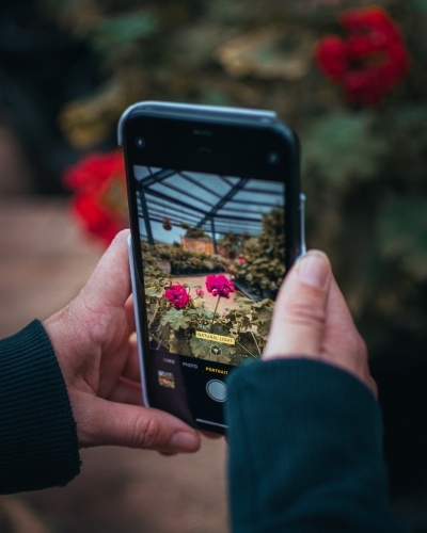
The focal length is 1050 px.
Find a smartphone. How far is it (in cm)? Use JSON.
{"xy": [205, 245], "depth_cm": 47.9}
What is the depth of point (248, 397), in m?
0.41
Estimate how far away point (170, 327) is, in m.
0.51
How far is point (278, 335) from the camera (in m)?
0.43
